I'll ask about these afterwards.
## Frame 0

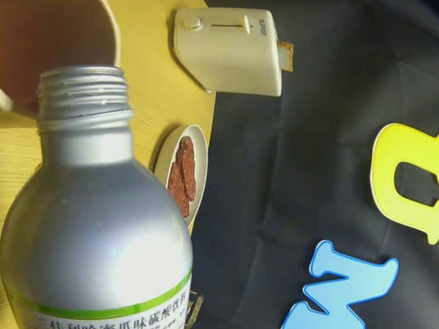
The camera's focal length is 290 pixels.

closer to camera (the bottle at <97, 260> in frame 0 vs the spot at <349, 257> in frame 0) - the bottle at <97, 260> in frame 0
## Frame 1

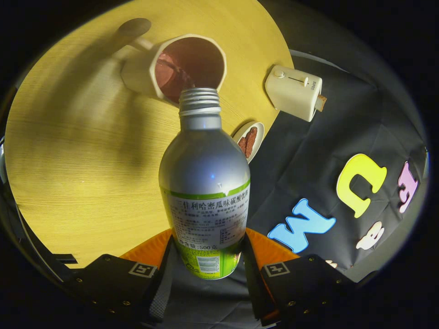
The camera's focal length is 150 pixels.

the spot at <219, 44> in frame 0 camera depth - 15.8 inches
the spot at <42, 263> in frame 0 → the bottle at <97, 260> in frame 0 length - 0.6 inches
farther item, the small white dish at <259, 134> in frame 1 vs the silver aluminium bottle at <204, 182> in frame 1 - the small white dish
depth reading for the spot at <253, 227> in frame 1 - 28.3 inches
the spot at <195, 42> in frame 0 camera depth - 16.2 inches
